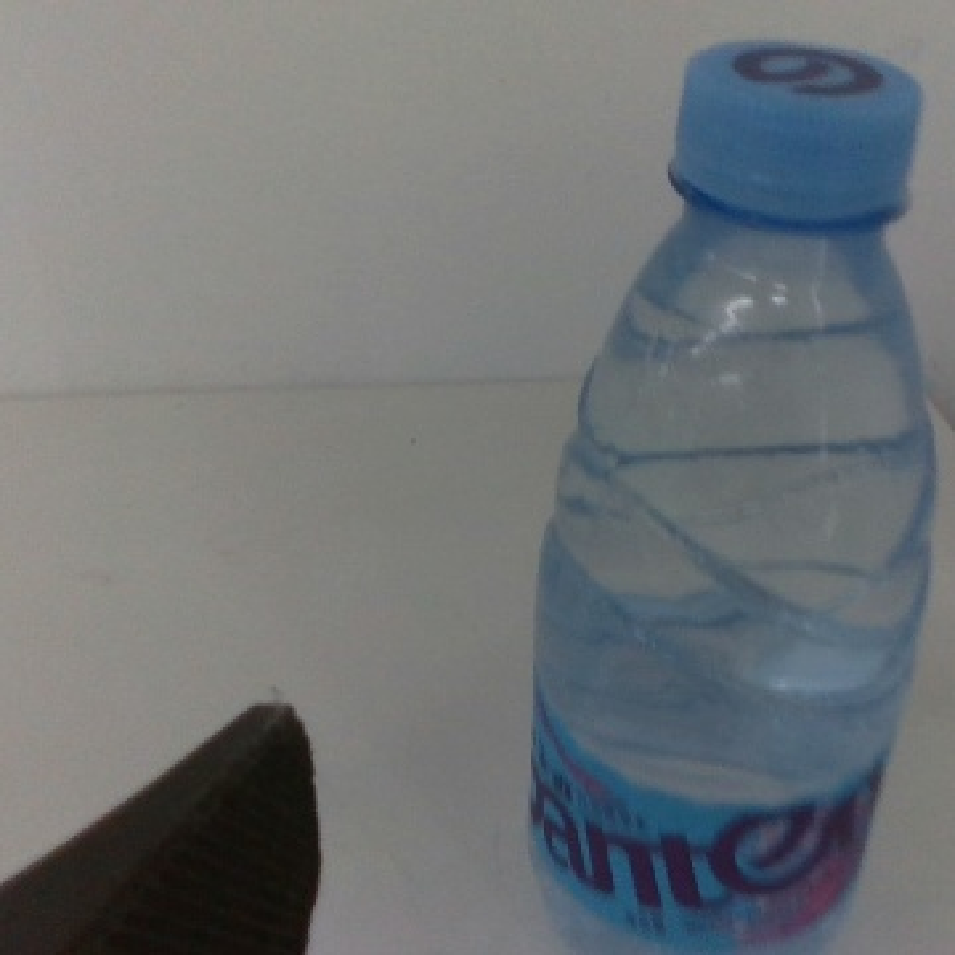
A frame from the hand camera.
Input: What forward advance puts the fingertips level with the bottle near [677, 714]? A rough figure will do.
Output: 6 centimetres.
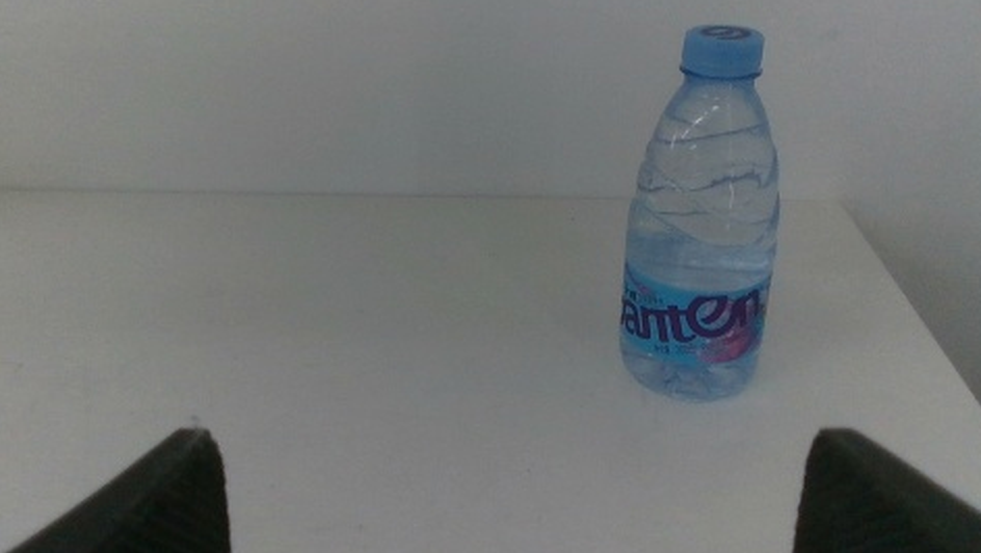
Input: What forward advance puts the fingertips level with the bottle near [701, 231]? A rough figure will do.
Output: 28 centimetres.
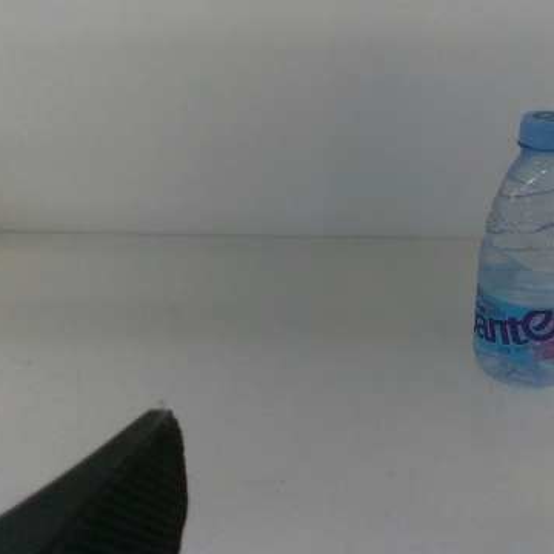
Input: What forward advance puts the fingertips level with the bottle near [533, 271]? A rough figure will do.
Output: 28 centimetres.
